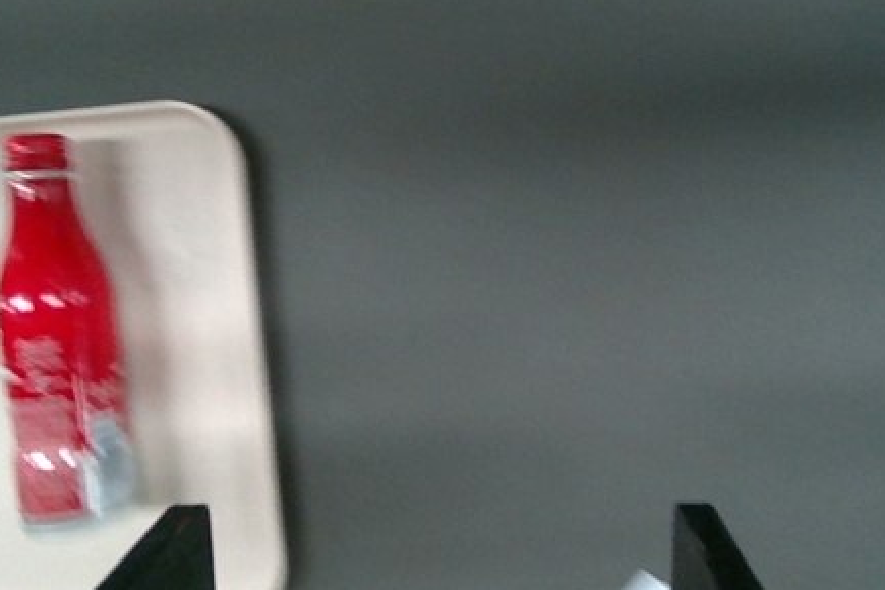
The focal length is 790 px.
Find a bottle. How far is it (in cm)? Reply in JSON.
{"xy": [55, 304], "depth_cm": 35.3}
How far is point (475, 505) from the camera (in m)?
0.393
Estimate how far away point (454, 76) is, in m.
0.378
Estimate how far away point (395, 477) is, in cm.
39.5
